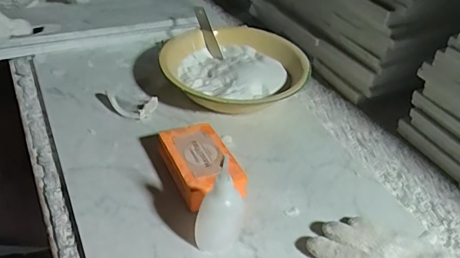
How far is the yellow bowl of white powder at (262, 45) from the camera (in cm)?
58.0
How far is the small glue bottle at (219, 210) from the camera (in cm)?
37.5
